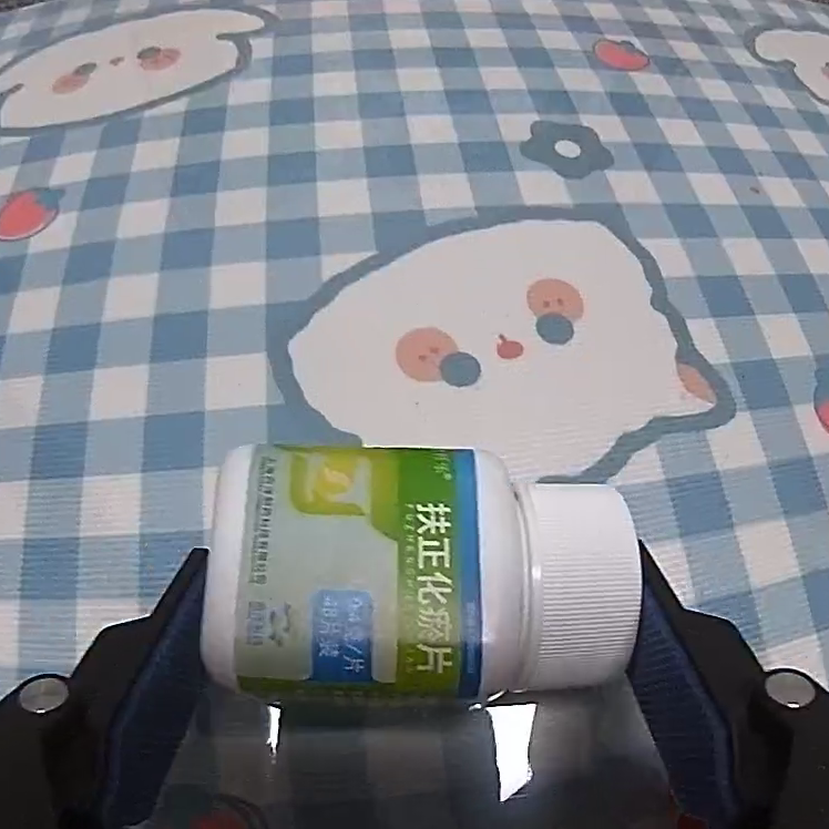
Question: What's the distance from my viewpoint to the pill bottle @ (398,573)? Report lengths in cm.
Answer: approx. 9.6 cm

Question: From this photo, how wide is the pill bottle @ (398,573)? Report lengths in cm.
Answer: approx. 3.9 cm

